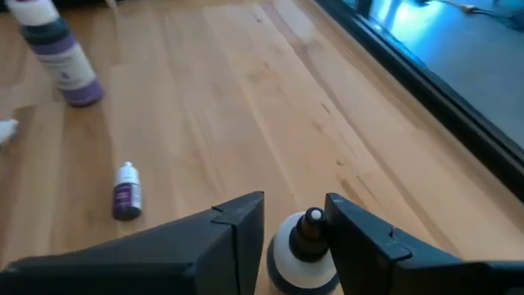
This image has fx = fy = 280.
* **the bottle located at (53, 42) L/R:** Left.
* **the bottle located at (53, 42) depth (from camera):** 9 inches.
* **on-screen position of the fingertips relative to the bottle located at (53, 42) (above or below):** Below.
